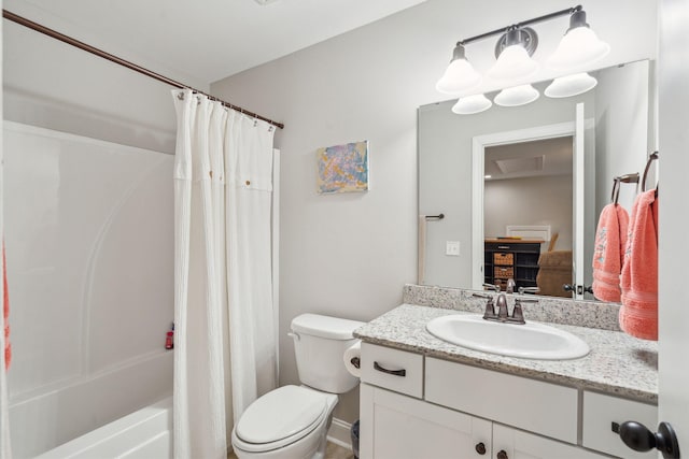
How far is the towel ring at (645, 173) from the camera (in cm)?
101.0
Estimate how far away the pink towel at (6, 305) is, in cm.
82.3
